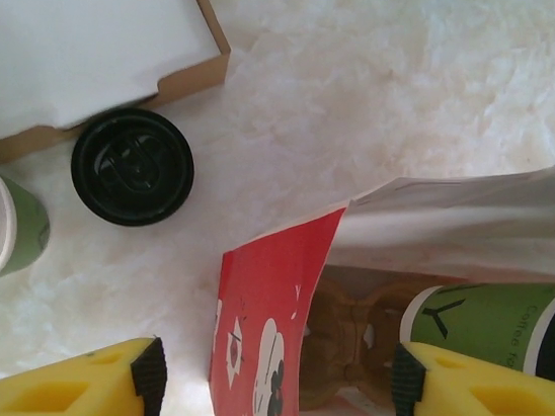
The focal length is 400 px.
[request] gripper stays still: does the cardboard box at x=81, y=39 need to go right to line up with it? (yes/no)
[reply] yes
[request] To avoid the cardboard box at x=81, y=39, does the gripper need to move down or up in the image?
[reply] down
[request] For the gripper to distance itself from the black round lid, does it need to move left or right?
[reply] right
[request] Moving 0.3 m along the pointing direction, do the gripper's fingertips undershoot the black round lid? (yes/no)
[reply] no
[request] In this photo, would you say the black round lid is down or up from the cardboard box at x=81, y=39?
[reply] down
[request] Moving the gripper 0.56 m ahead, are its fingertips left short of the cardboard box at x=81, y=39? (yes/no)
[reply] no
